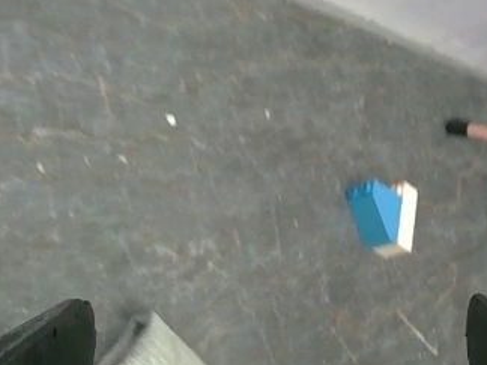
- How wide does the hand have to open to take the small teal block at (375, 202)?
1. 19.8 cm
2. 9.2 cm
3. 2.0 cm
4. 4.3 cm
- 4
